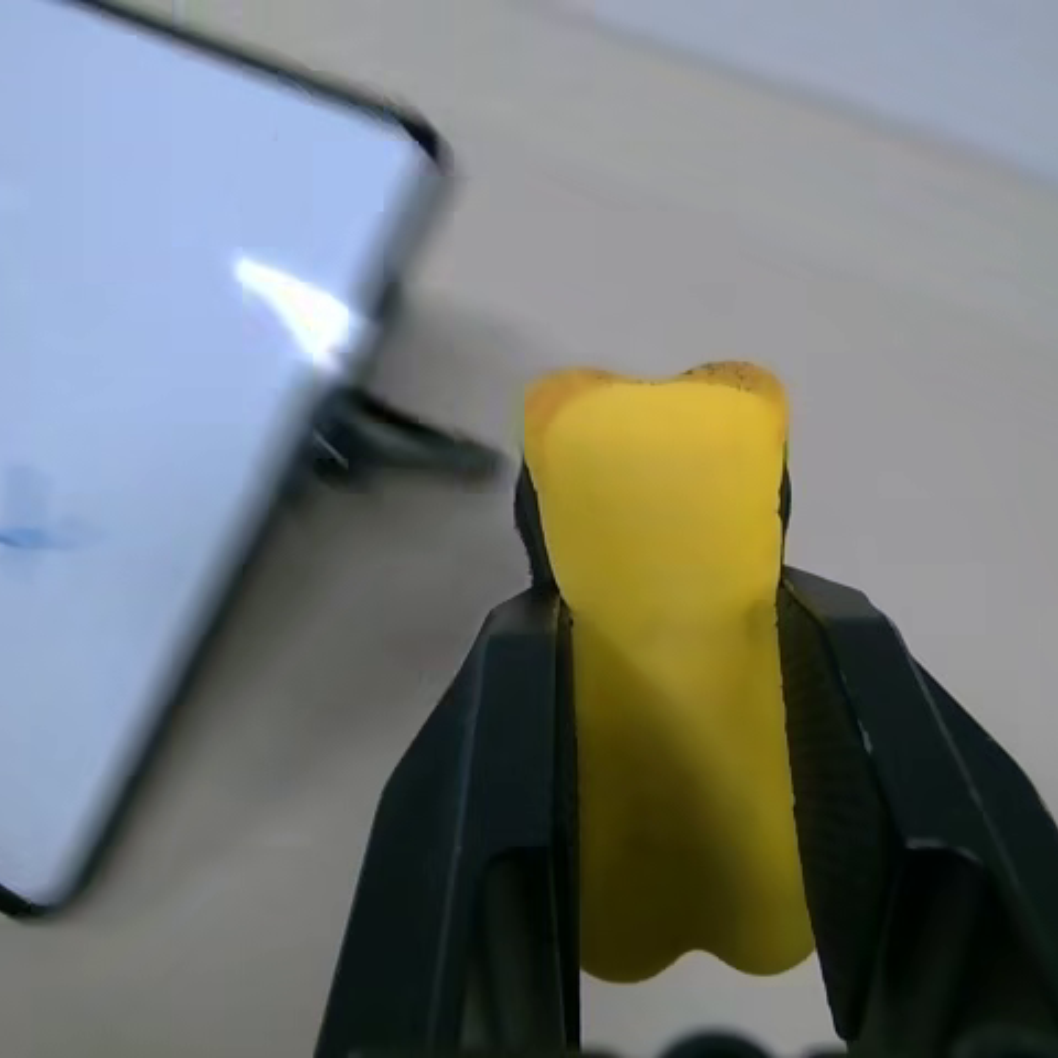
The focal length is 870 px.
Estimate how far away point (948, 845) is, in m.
0.060
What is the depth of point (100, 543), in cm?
18.3
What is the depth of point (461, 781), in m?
0.065
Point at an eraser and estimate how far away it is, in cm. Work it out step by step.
Pixel: (673, 684)
Opposite edges: (653, 383), (681, 955)
Span in the image = sqrt((681 - 653)^2 + (955 - 383)^2) = 573 px
True span: about 6.0 cm
Depth = focal length * true span / span in the image = 870 * 6.0 / 573 = 9.1 cm
